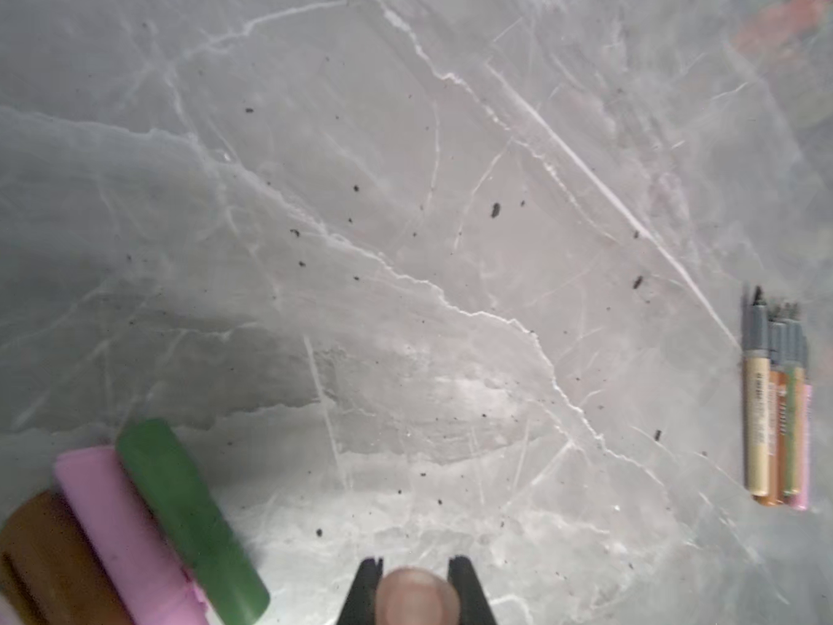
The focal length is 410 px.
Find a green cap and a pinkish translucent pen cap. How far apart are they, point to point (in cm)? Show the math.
Green cap: pixel (154, 459), depth ≈ 10.4 cm
Pinkish translucent pen cap: pixel (158, 592), depth ≈ 10.5 cm
Offset in the image plane ≈ 3.2 cm
Depth offset = 10.5 - 10.4 = 0.1 cm
Straight-line distance = √(offset in the image plane² + depth offset²) = √(3.2² + 0.1²) = 3.2 cm
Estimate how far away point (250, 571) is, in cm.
11.3
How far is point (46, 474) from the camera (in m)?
0.106
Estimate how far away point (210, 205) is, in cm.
12.8
